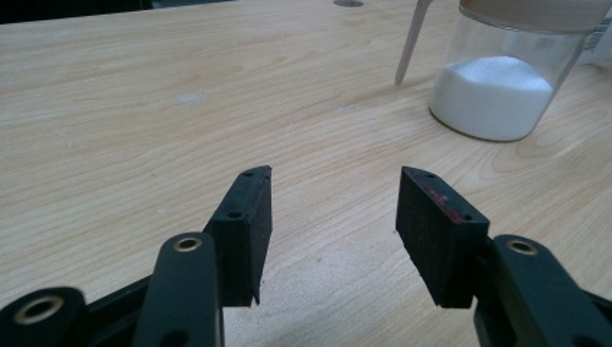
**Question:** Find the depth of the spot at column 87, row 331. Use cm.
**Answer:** That's 5.5 cm.

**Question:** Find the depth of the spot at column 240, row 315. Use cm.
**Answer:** That's 12.6 cm.

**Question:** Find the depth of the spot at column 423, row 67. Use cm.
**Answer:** That's 32.1 cm.

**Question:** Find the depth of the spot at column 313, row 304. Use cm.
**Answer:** That's 13.1 cm.

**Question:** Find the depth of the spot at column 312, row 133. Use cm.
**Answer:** That's 22.4 cm.

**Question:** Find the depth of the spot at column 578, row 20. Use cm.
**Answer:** That's 16.9 cm.

